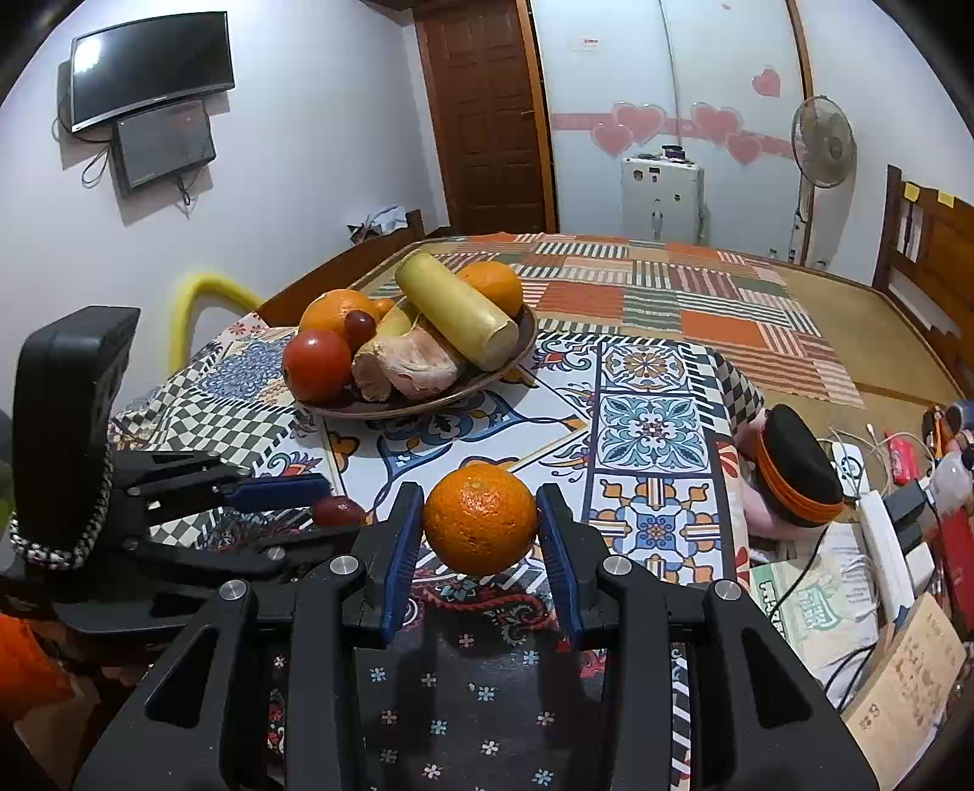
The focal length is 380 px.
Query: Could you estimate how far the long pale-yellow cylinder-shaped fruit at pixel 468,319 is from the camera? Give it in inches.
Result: 8.8 in.
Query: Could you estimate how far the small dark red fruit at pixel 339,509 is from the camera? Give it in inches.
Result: 6.6 in.
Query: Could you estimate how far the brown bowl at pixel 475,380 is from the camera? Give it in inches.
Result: 9.2 in.
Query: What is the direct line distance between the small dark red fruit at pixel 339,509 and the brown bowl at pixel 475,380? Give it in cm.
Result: Around 11.3 cm.
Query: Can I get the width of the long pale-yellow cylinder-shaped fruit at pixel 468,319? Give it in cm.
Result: My estimate is 3.6 cm.
